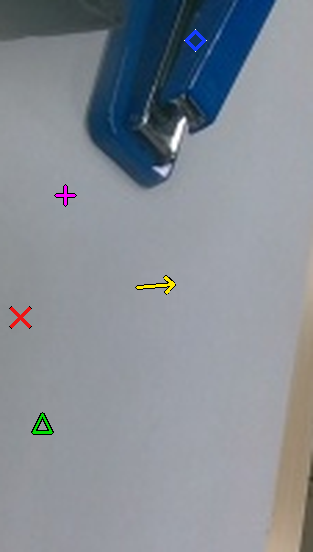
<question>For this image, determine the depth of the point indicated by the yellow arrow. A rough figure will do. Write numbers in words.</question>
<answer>twenty-eight centimetres</answer>
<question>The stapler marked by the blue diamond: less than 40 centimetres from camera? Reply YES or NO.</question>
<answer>YES</answer>
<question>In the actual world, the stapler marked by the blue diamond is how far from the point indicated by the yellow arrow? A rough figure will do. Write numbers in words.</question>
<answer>eleven centimetres</answer>
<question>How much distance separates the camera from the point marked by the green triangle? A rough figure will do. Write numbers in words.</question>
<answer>twenty-one centimetres</answer>
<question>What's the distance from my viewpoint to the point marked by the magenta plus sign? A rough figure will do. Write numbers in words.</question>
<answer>twenty-three centimetres</answer>
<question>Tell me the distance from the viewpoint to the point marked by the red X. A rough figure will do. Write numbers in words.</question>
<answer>twenty-one centimetres</answer>
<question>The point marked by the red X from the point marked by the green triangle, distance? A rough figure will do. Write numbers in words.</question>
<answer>four centimetres</answer>
